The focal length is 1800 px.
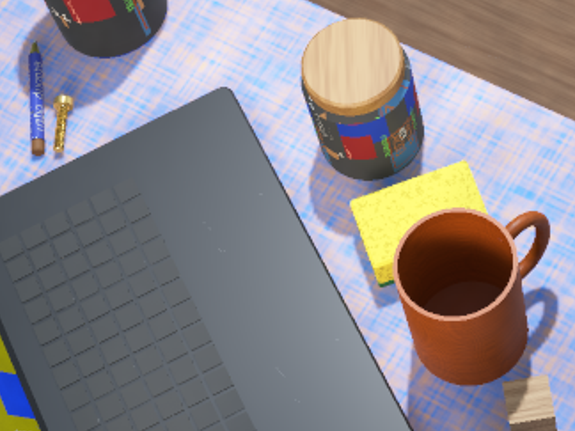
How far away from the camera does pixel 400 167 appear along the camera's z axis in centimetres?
129.1

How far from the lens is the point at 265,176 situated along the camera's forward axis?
1306 millimetres

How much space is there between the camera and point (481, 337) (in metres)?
1.148

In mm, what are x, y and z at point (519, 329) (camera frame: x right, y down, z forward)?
(153, 75, 1184)

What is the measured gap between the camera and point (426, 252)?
3.907 feet

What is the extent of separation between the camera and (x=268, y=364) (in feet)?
4.063

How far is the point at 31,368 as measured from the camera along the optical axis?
1270mm

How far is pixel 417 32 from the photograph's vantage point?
95.34 inches

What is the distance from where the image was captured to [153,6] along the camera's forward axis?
1366mm

